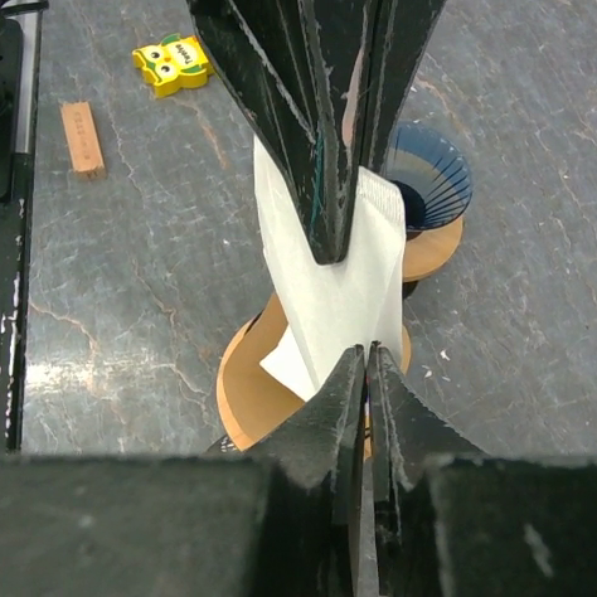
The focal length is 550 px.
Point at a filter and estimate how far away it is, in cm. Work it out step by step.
Location: (428, 171)
Edge pixels: (404, 123), (449, 222)
Size in pixels = √((449 - 404)² + (222 - 123)²) = 109 px
Physical size ≈ 8.7 cm
Distance from the camera = focal length × physical size / size in pixels = 550 × 8.7 / 109 = 43.9 cm
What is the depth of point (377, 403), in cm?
10.4
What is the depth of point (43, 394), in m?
0.417
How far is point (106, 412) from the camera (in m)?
0.424
